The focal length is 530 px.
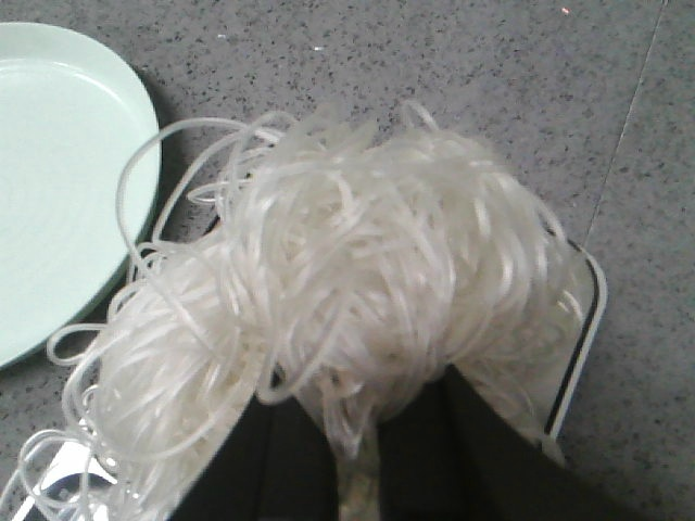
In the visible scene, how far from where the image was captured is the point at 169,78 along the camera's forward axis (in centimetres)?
27.7

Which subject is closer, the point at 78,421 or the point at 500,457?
the point at 500,457

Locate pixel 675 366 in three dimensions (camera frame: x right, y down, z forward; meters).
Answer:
(0.129, 0.046, 0.210)

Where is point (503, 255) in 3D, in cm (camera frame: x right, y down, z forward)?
(3.5, 0.2, 11.9)

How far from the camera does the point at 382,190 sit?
0.11 meters

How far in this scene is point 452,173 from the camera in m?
0.12

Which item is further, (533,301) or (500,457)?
(533,301)

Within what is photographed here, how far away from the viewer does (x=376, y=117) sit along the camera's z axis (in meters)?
0.27

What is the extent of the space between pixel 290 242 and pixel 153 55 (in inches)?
8.65

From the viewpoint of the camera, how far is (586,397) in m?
0.21

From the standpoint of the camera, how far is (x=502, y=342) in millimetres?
124

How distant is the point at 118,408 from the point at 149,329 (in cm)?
2.1

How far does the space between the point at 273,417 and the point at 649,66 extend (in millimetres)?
275

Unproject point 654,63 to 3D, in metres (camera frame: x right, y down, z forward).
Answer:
(0.156, -0.093, 0.272)

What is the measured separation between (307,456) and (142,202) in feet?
0.59

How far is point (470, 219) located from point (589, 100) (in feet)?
0.61

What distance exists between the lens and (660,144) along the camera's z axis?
252 millimetres

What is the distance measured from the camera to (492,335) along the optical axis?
0.12m

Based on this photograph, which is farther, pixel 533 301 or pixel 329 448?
pixel 533 301

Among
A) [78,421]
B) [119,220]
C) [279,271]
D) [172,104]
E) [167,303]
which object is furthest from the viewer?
[172,104]

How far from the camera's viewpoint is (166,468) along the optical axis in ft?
0.43

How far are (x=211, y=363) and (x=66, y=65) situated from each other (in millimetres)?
219

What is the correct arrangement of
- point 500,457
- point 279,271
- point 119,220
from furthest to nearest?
point 119,220 → point 279,271 → point 500,457
